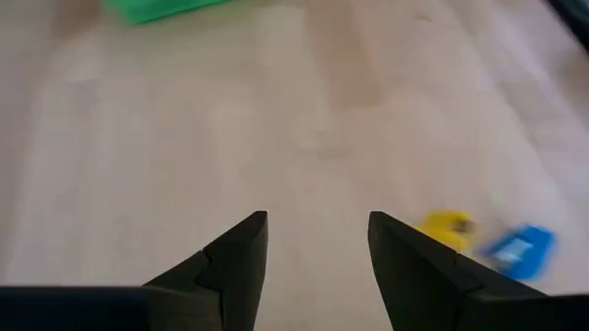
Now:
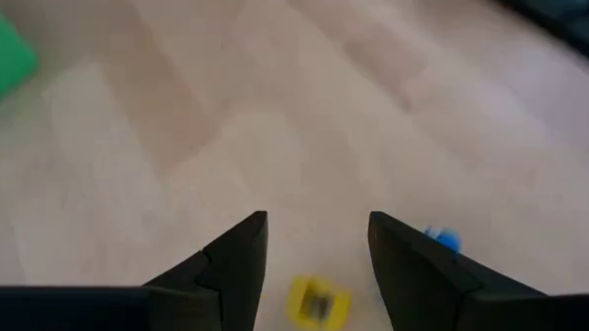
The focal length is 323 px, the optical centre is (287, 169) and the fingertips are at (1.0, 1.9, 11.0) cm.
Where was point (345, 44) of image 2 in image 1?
[499, 82]
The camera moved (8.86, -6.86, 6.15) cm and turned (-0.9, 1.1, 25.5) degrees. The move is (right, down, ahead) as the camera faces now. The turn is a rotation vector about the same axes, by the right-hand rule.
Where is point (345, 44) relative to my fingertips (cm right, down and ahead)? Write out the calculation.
Same point in image 1: (499, 82)
Lens distortion: small
Without the rotation = (499, 82) rotated by (0.9, -1.1, -25.5) degrees = (433, -4)
Parallax in x = 433 - 345 = 88 px
Pixels from centre = 433 - 287 = 146 px
Depth = (focal length * move right - pixels from centre * move ahead) / parallax = (323 * 8.86 - 146 * 6.15) / 88 = (2861.78 - 897.9) / 88 = 1963.88 / 88 = 22.3 cm
Right of the camera = (x - centre x) * depth / focal length = (345 - 287) * 22.3 / 323 = 4.0 cm
Down from the camera = (y - centre y) * depth / focal length = (44 - 169) * 22.3 / 323 = -8.6 cm
From the fingertips = (right, down, depth) - fingertips = (4.0, -8.6, 22.3) - (1.0, 1.9, 11.0) = (3.0, -10.5, 11.3) cm
Would the fingertips close on that exact spot? no
